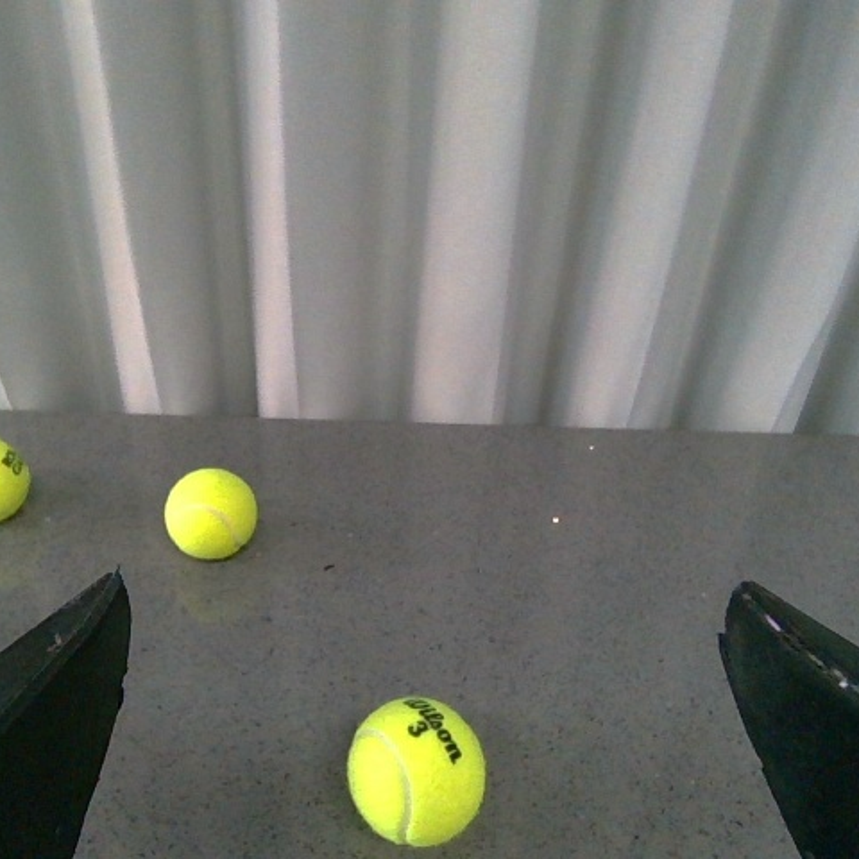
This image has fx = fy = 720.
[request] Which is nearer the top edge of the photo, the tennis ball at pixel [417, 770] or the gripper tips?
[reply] the gripper tips
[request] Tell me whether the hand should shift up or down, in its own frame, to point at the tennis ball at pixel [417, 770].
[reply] down
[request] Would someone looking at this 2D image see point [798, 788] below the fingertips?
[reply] yes
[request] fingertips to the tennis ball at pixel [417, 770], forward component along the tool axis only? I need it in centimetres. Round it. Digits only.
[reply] 13
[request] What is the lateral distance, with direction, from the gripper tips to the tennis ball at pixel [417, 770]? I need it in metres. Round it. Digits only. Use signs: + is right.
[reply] 0.02
